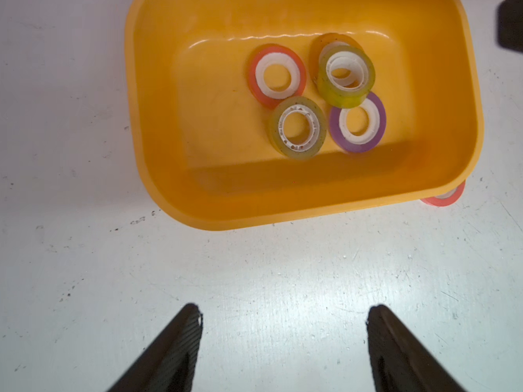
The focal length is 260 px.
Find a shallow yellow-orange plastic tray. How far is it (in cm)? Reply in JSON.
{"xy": [210, 10], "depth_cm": 20.9}
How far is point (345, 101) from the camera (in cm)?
22.1
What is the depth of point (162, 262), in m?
0.218
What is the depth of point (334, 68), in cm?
23.2
